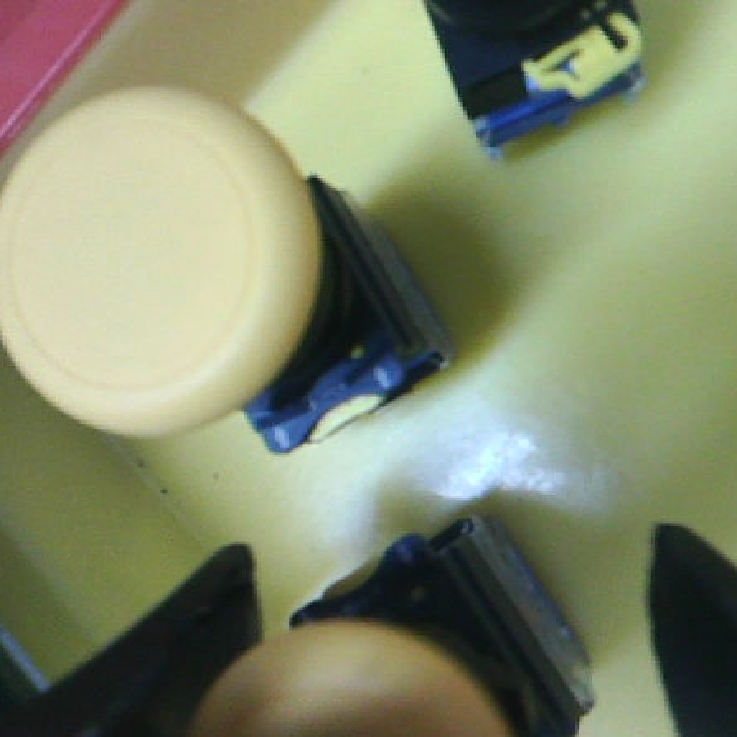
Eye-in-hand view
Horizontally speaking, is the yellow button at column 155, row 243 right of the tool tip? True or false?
False.
